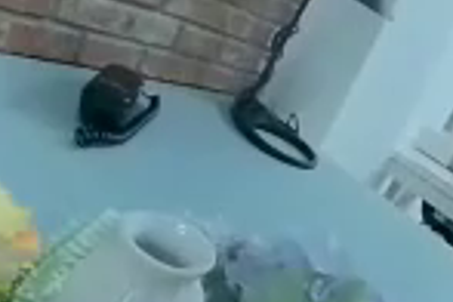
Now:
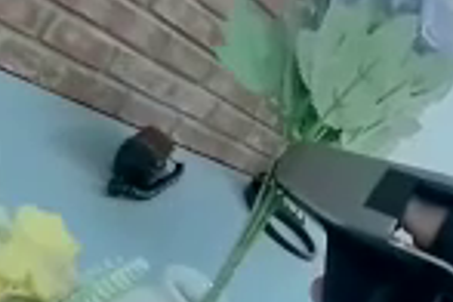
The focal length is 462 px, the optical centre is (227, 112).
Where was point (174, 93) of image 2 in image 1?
[132, 25]
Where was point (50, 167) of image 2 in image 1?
[9, 131]
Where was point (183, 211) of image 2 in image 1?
[165, 146]
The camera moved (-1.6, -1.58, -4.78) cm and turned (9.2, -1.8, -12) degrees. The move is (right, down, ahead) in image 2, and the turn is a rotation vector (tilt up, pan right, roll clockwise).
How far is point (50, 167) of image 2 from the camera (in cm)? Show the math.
Match in image 1: (9, 131)
Lens distortion: too large to triangulate
Depth ≈ 47.4 cm
